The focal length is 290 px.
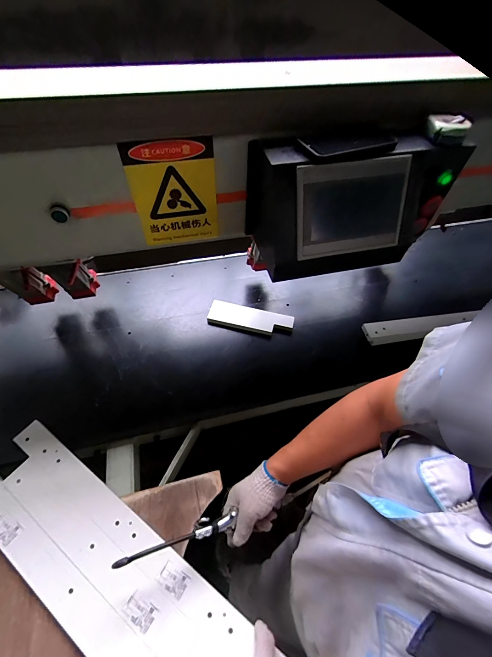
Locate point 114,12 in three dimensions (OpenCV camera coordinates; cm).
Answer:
(-43.5, -104.7, 96.7)

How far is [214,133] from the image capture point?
0.45 meters

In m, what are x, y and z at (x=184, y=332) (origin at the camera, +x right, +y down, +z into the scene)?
(-0.172, 0.011, 0.813)

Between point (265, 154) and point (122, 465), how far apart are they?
67.1 centimetres

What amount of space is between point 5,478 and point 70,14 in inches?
57.79

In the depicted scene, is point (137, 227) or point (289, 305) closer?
point (137, 227)

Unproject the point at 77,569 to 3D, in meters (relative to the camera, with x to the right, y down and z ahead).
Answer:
(-0.289, 0.413, 0.500)

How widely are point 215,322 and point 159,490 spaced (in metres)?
0.42

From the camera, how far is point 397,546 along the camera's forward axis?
0.23 metres

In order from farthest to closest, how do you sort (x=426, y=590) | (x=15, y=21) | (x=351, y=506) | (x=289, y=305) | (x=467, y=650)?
1. (x=15, y=21)
2. (x=289, y=305)
3. (x=351, y=506)
4. (x=426, y=590)
5. (x=467, y=650)

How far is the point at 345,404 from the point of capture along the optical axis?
46.4 centimetres

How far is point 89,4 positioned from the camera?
3.207 feet

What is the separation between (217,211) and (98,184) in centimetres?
20.5

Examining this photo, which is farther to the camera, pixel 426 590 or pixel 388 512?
pixel 388 512

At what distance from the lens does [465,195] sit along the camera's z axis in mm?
682

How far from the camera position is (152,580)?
49.6 cm

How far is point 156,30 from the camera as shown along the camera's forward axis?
953 mm

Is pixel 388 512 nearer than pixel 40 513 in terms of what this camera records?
Yes

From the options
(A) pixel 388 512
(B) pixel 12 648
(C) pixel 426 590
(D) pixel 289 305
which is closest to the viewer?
(C) pixel 426 590

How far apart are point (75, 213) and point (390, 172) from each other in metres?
0.53

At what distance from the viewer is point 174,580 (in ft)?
1.63

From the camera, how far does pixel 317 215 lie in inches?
20.95

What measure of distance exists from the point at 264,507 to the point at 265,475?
49 mm
